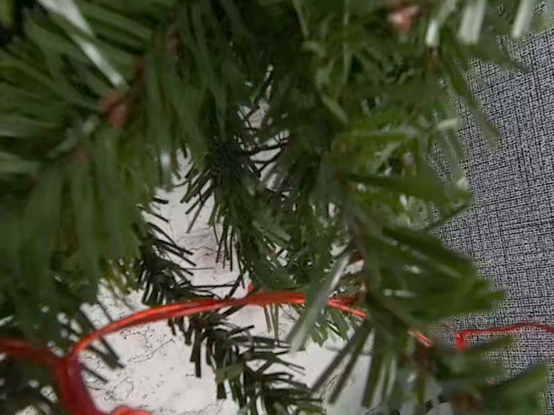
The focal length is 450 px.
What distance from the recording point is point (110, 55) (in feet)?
0.272

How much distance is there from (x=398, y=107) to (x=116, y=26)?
0.173 ft

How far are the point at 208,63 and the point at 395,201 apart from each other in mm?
49

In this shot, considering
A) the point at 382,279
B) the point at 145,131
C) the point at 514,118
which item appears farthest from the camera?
the point at 514,118

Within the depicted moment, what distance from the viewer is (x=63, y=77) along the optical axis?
3.12 inches

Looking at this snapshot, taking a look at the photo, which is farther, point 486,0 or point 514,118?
point 514,118

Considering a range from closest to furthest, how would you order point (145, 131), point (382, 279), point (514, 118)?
point (382, 279), point (145, 131), point (514, 118)

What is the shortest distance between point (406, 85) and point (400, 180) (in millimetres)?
17

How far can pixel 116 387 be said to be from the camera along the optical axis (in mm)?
298

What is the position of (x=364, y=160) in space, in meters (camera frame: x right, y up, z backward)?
(0.015, 0.007, -0.078)

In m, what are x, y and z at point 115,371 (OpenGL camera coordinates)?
(-0.108, -0.105, -0.299)

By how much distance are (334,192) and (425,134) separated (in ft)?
0.067

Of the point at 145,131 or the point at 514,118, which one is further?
the point at 514,118

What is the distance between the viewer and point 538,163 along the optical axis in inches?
23.81

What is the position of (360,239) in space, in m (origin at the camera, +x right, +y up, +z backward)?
(0.014, -0.005, -0.073)

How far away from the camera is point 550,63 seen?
58.9 cm

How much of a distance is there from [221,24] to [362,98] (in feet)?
0.123

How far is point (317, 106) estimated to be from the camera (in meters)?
0.084

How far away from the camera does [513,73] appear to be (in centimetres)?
61.8

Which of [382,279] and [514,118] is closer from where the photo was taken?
[382,279]

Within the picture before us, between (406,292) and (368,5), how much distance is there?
43 mm

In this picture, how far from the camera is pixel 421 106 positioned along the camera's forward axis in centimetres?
8.2

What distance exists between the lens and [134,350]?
0.312 m
